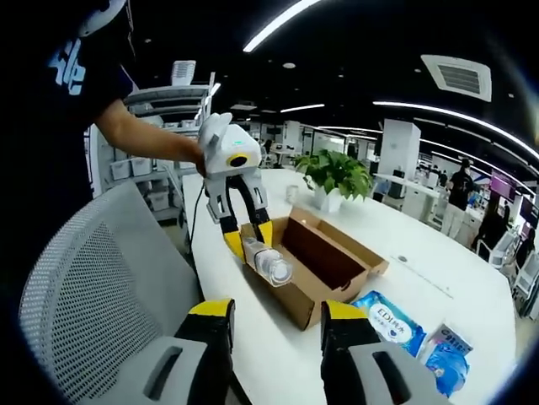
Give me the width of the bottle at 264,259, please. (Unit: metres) 0.031 metres
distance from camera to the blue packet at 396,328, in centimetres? 22.9 centimetres
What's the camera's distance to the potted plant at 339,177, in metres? 0.744 metres
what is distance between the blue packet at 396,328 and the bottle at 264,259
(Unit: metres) 0.290 metres
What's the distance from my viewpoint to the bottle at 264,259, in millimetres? 186 millimetres
